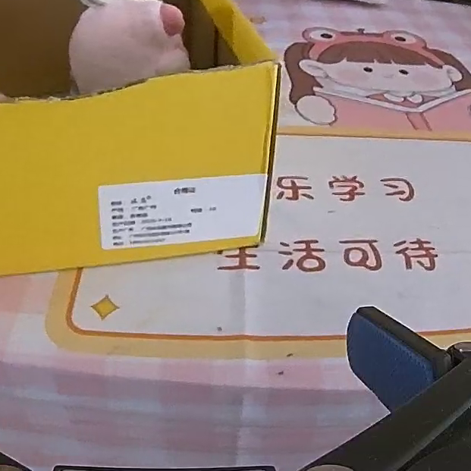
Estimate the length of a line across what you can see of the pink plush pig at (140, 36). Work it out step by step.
Real size ≈ 7.0 cm
Opposite edges: (68, 40), (183, 34)
Size in pixels = √((183 - 68)² + (40 - 34)²) = 115 px
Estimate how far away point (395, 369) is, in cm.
11.2
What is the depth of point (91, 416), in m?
0.284
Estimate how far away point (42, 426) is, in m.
0.298
